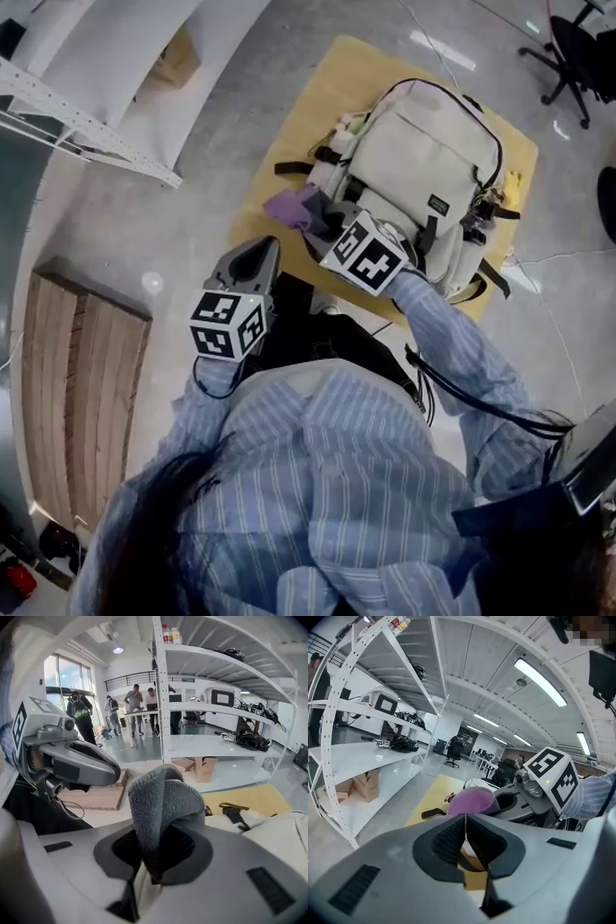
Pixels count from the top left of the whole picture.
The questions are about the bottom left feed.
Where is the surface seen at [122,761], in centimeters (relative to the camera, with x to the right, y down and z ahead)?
(-54.7, -15.5, 155.8)

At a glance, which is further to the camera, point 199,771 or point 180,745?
point 199,771

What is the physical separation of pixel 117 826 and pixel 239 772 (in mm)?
1742

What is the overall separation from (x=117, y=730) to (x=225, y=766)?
146.49 inches

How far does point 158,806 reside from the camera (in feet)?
0.218

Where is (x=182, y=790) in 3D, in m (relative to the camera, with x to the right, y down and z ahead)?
(0.027, 0.019, 0.082)

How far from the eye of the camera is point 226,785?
991mm

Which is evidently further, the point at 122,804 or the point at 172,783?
the point at 122,804

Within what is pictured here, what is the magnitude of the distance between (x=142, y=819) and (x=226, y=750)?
40.05 inches

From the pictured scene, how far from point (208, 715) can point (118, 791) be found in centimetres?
568.3

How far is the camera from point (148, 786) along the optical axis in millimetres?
68

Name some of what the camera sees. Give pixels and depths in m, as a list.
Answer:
- bunched cloth (165, 798): 0.077 m

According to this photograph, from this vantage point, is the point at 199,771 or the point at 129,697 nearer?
the point at 199,771

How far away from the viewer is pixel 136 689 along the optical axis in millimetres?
2260

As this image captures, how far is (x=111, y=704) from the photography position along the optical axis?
2646 millimetres

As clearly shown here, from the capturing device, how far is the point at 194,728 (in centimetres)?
369.6

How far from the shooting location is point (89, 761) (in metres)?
0.088

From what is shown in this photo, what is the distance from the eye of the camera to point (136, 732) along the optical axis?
301.6 cm
